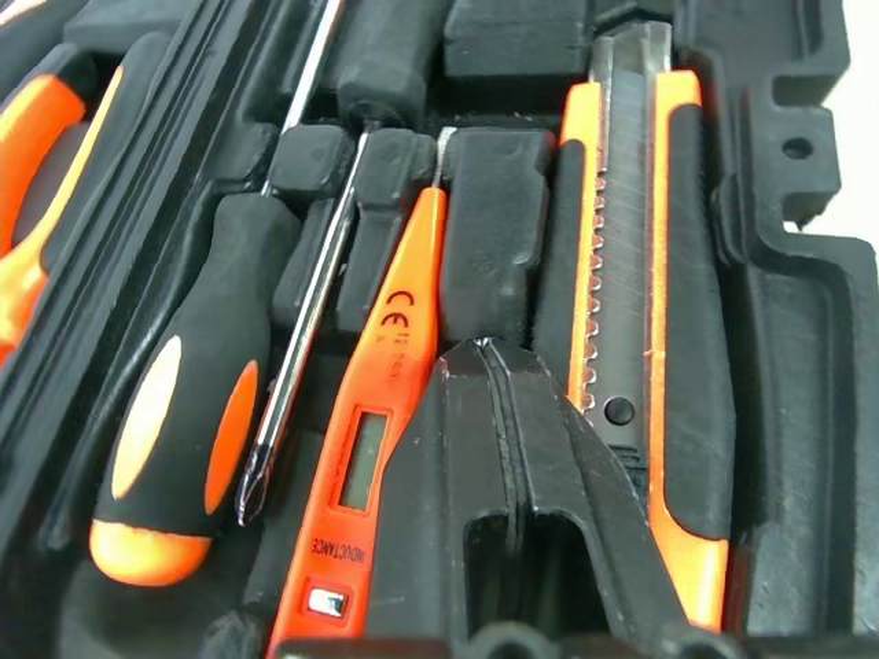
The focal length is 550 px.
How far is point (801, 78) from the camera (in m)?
0.103
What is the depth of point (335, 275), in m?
0.119
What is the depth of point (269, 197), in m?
0.125
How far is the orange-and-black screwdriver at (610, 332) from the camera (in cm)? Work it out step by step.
Physical size ≈ 3.4 cm
Edge pixels: (534, 341), (721, 321)
Apparent size = √((721 − 534)² + (341 − 321)²) = 188 px
Distance = focal length × physical size / apparent size = 550 × 3.4 / 188 = 9.9 cm
